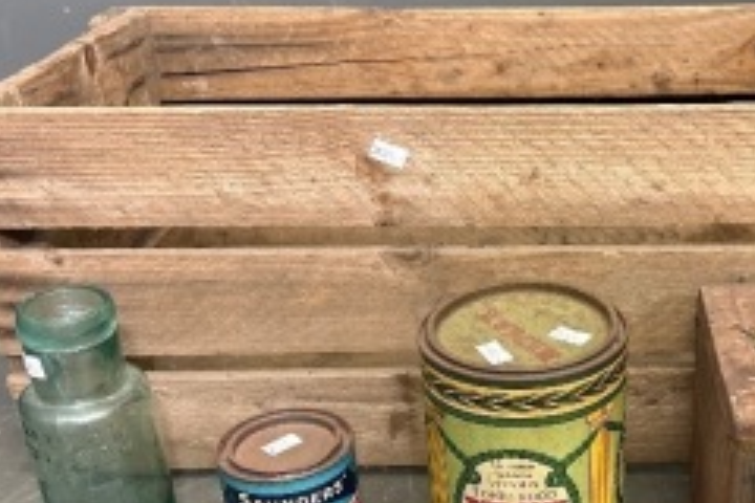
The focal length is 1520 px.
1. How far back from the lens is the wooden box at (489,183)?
839 millimetres.
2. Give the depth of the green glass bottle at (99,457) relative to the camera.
780 millimetres.
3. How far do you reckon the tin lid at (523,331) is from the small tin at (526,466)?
71 millimetres.
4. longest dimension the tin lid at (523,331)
103 millimetres.
